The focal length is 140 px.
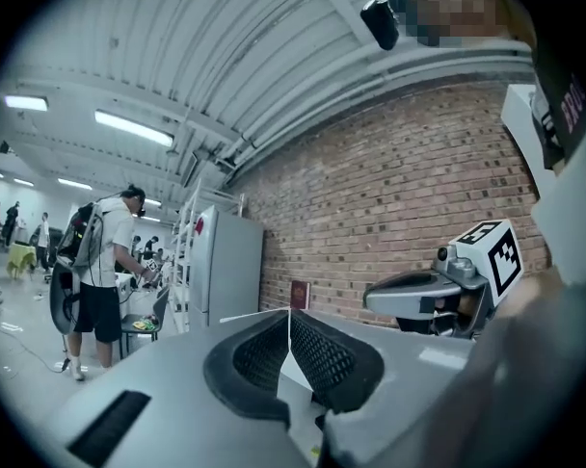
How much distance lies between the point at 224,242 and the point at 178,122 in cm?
201.5

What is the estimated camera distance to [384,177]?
0.85 m

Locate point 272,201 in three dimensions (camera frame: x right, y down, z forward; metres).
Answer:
(-0.228, -0.357, 1.578)

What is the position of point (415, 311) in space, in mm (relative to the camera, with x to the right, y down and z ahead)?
(117, 73, 104)

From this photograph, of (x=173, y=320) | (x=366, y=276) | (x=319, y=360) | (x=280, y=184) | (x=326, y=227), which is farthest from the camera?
(x=173, y=320)

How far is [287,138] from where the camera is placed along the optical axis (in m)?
1.61

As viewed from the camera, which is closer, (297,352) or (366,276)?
(297,352)

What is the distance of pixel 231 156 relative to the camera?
2.00 metres

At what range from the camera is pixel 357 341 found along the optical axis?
5.5 centimetres

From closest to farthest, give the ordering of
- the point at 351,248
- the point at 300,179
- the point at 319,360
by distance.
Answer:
the point at 319,360 → the point at 351,248 → the point at 300,179

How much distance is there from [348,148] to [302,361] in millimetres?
1333

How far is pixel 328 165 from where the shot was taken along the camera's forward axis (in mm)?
1166

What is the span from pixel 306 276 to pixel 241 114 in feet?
7.00

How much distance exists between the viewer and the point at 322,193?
1.16 meters

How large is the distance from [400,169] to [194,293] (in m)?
1.86

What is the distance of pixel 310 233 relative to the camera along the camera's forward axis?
45.58 inches

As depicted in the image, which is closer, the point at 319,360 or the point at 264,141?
the point at 319,360

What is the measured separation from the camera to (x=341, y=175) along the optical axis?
1064 millimetres

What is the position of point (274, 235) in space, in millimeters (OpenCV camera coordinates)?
(-188, 15, 1447)

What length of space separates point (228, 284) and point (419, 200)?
58.07 inches

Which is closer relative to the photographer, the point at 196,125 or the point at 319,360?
the point at 319,360

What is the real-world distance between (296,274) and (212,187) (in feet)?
8.71

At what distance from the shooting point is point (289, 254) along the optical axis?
1264mm
